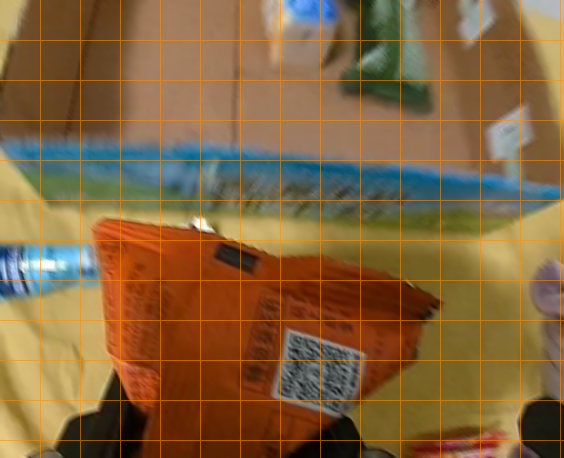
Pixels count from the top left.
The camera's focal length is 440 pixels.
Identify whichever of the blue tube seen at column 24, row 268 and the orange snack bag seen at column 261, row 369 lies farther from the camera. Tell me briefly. The blue tube lies farther out.
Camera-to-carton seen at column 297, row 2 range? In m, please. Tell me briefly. Depth: 0.298 m.
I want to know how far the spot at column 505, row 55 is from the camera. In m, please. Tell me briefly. 0.293 m, roughly.
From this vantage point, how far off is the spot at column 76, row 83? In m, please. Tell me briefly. 0.294 m or so.
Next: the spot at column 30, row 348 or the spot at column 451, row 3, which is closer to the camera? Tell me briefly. The closer one is the spot at column 30, row 348.
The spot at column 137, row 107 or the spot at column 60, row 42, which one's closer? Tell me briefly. Pretty sure it's the spot at column 60, row 42.
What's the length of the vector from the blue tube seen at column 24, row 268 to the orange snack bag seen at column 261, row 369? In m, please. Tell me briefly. That's roughly 0.230 m.
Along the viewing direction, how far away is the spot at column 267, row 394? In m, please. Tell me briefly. 0.080 m or so.
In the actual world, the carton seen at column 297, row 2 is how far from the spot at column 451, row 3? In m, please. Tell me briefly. That's roughly 0.167 m.
